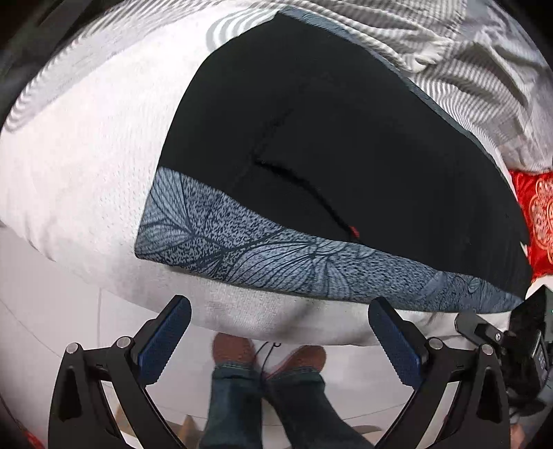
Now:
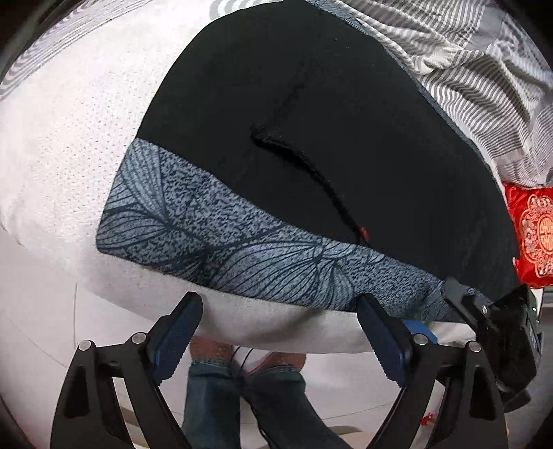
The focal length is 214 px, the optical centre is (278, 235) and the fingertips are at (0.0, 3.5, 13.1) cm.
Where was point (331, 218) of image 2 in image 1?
[324, 221]
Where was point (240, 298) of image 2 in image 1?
[252, 291]
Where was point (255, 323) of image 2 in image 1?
[264, 314]
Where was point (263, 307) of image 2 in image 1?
[272, 298]
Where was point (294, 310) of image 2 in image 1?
[299, 300]
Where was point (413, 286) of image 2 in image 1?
[407, 276]
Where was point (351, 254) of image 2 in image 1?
[342, 250]
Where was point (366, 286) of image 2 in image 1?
[357, 277]
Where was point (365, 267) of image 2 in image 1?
[355, 261]
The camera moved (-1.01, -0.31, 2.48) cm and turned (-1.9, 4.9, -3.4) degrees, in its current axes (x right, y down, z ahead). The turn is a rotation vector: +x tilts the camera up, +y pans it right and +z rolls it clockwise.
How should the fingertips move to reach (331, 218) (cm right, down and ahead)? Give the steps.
Match in image 1: (324, 221)
Lens distortion: small
With the camera's turn undone = (324, 221) rotated by (1.9, -4.9, 3.4) degrees = (306, 216)
Shift in x = 306 − 331 = -25 px
Pixels from centre = 306 − 278 = 28 px
Depth = (focal length × move right − pixels from centre × move ahead) ÷ shift = (214 × (-1.01) − 28 × 2.48) ÷ (-25) = (-216.14 − 69.44) ÷ (-25) = -285.58 ÷ (-25) = 11.4 cm
Right of the camera = (x − centre x) × depth ÷ focal length = (331 − 278) × 11.4 ÷ 214 = 2.8 cm
Down from the camera = (y − centre y) × depth ÷ focal length = (218 − 235) × 11.4 ÷ 214 = -0.9 cm
From the fingertips = (right, down, depth) − fingertips = (2.8, -0.9, 11.4) − (0.0, 3.5, 13.1) = (2.8, -4.4, -1.7) cm
If I closed now, would that point be between the fingertips? no
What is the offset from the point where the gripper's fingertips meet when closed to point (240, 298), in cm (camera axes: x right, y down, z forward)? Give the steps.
Match in image 1: (252, 291)
Lens distortion: too large to triangulate
Depth ≈ 12.3 cm
Right of the camera ≈ -2.3 cm
Down from the camera ≈ 3.8 cm
From the fingertips = (right, down, depth) − fingertips = (-2.3, 3.8, 12.3) − (0.0, 3.5, 13.1) = (-2.3, 0.3, -0.8) cm
If I closed now, would that point be between the fingertips? maybe
